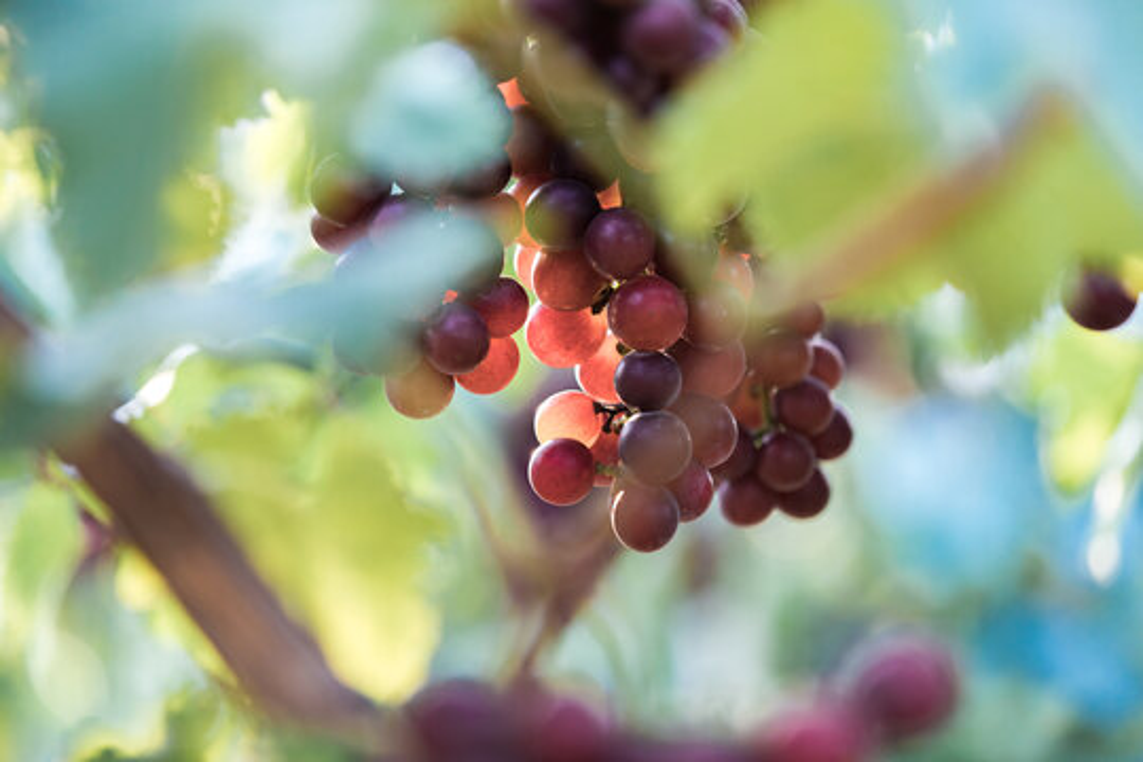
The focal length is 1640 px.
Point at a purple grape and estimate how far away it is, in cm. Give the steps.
Location: (559, 212)
Endpoints: (534, 238), (589, 189)
Apparent span = sqrt((589 - 534)^2 + (238 - 189)^2) = 74 px
Physical span ≈ 1.8 cm
Depth = focal length * physical span / apparent span = 1640 * 1.8 / 74 = 39.9 cm
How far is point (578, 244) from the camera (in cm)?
40.7
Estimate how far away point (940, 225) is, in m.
0.318
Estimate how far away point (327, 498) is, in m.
0.510
